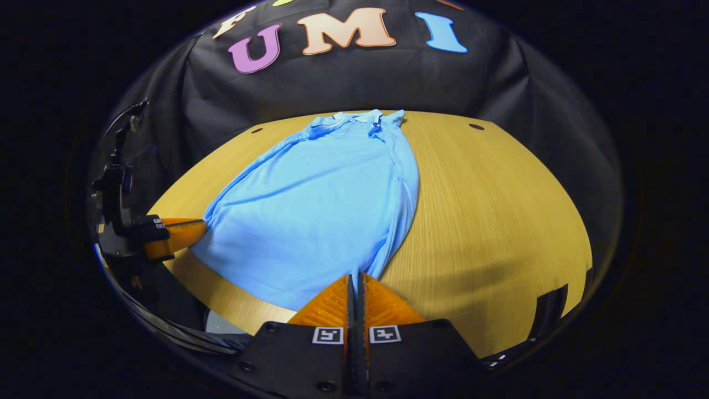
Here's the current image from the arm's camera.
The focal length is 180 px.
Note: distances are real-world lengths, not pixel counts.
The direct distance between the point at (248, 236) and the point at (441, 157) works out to 0.34 m.
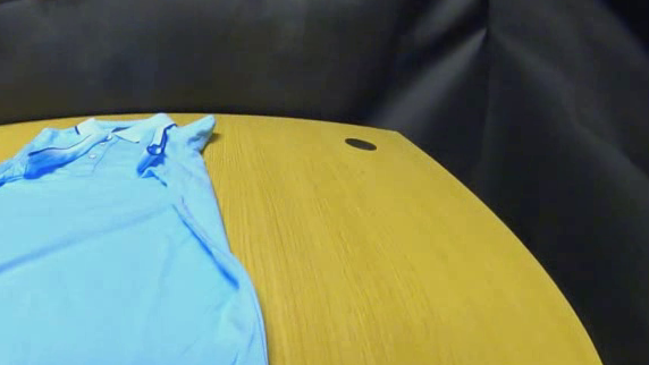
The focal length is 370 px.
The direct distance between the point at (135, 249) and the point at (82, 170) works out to 0.20 m.
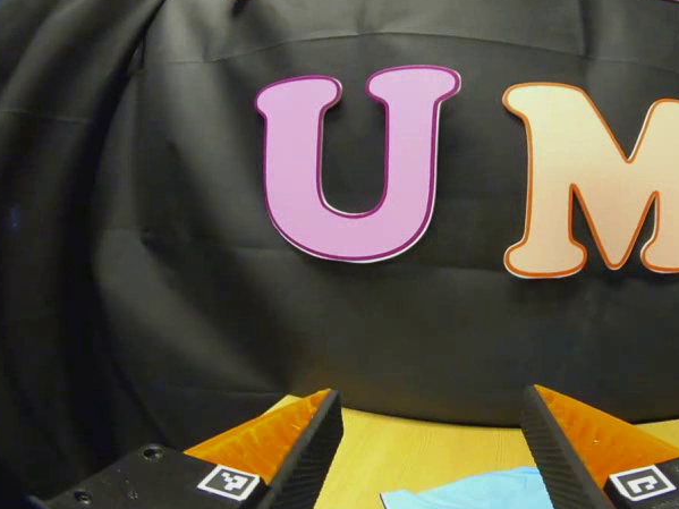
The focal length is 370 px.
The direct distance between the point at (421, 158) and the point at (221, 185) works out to 0.33 m.
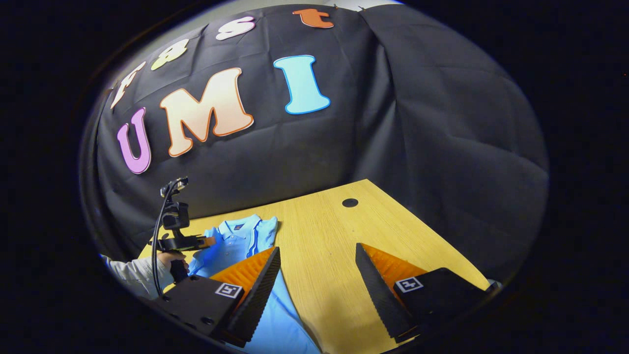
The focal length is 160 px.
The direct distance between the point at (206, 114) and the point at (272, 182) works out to 0.39 m.
